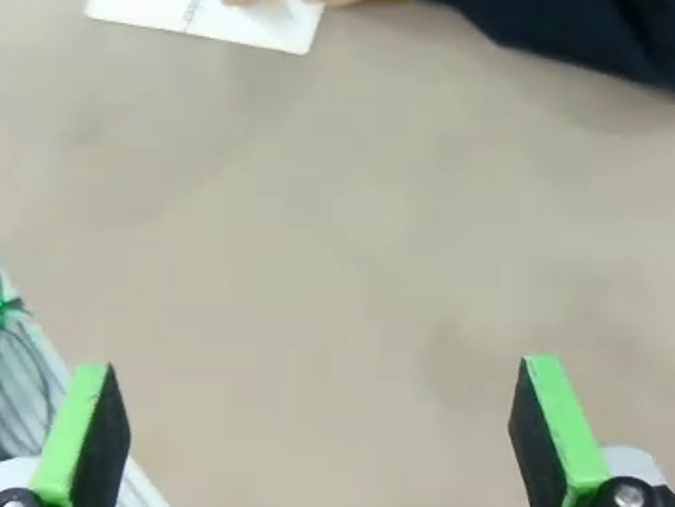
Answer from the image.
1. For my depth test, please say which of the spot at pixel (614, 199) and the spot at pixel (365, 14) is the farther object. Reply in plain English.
The spot at pixel (365, 14), by depth.
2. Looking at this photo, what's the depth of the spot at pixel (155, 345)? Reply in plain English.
Maybe 65.1 cm.
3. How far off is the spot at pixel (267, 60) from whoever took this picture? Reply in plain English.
I'd estimate 65.0 cm.
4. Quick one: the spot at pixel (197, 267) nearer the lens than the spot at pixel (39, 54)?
yes
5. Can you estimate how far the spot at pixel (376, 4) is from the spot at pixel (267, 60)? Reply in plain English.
Somewhere around 11.7 cm.
